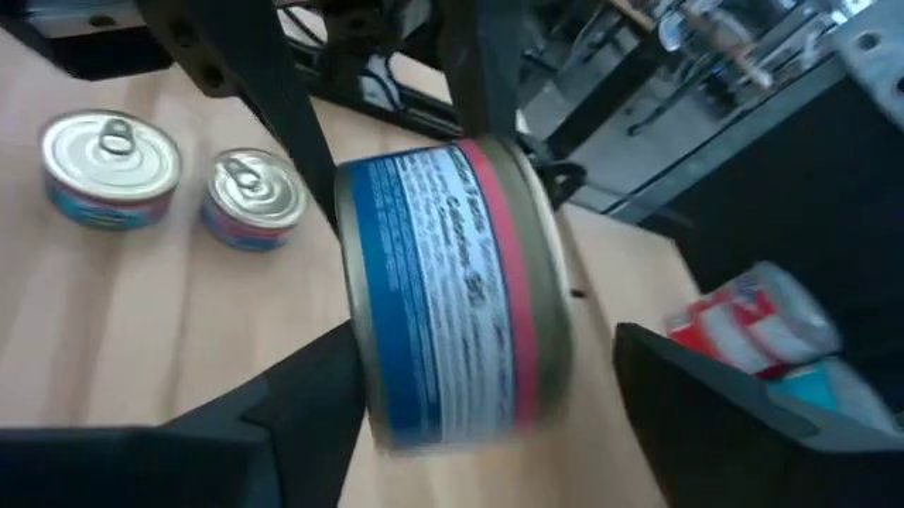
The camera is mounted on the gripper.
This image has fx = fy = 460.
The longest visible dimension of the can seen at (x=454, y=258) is 7.0 cm.
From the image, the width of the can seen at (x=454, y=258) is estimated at 4.5 cm.
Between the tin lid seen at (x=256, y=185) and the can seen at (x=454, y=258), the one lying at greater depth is the tin lid.
